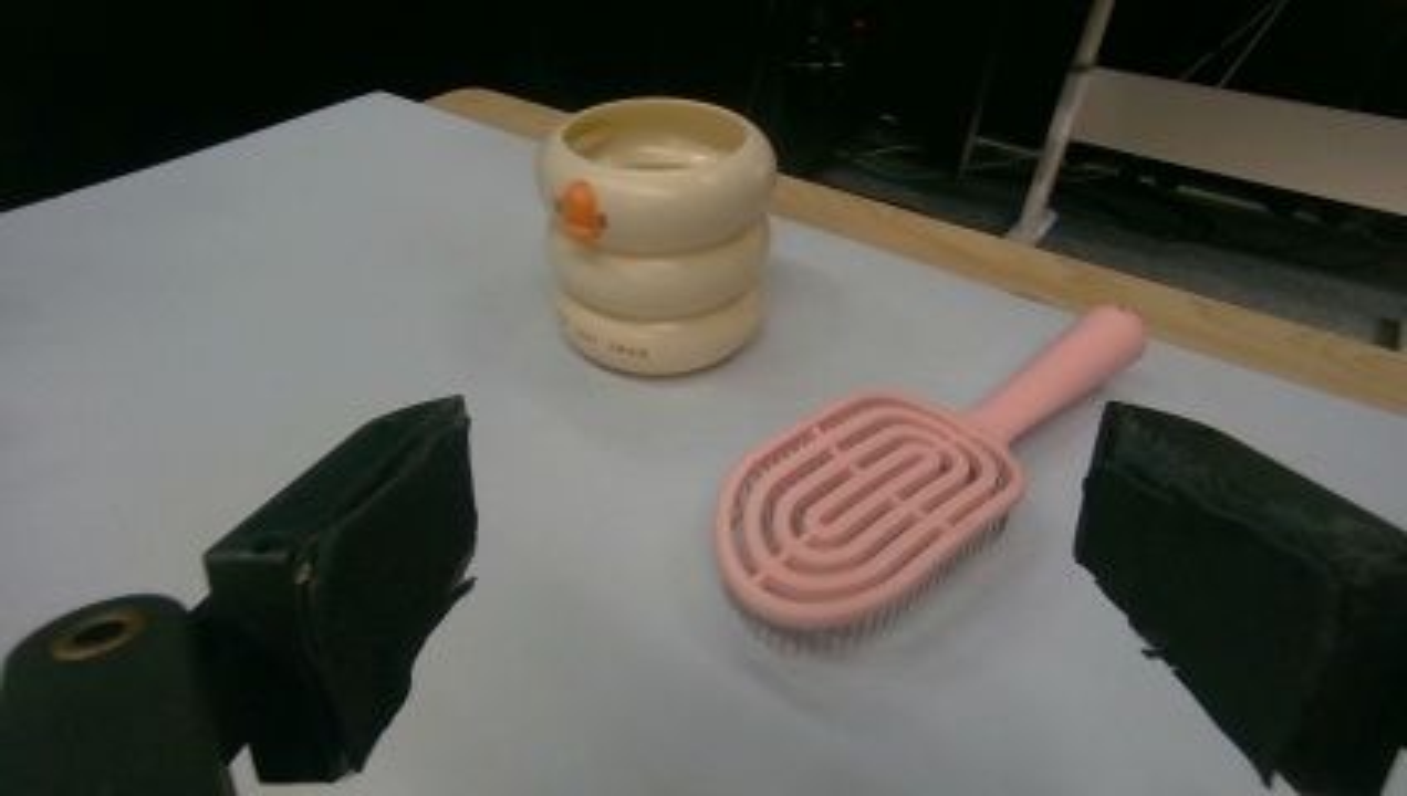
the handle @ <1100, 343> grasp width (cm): 2.4
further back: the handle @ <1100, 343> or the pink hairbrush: handle
